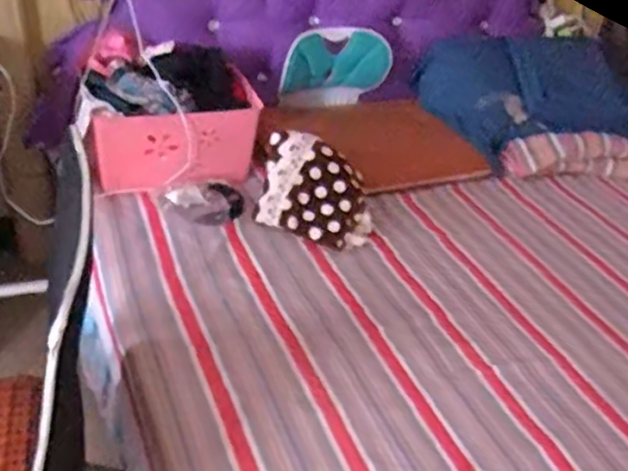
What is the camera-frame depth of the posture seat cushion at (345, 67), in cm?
191.7
